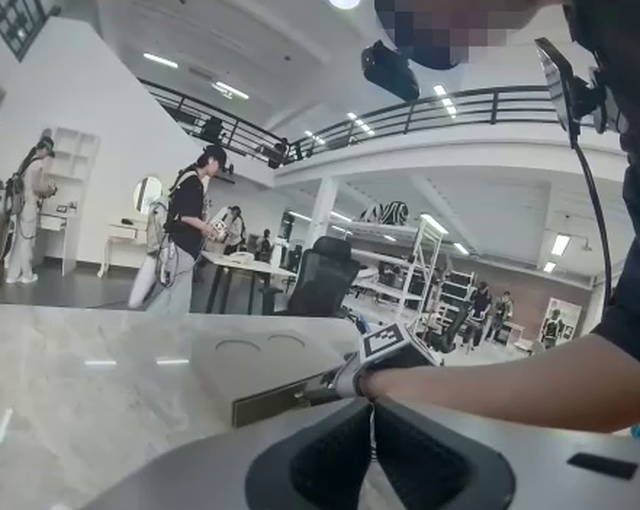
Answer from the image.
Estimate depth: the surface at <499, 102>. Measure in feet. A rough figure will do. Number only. 6
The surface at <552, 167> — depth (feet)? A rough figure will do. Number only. 4
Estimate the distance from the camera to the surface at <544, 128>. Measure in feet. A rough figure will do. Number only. 4
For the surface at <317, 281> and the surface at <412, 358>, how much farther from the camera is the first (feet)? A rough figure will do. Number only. 5
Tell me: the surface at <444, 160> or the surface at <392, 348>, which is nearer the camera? surface at <392, 348>
